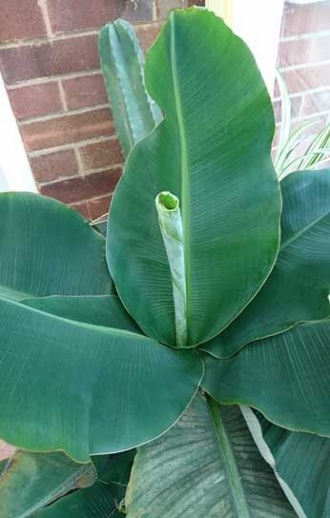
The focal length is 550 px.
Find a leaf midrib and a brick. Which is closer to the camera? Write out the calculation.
Leaf midrib: pixel (183, 174), depth ≈ 82.0 cm
Brick: pixel (67, 129), depth ≈ 137.2 cm
Depths: 82.0 < 137.2
Closer to the camera: leaf midrib
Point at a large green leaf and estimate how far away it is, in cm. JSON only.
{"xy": [201, 182], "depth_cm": 81.6}
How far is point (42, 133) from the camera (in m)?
1.358
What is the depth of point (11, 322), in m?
0.723
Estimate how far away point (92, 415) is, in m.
0.701
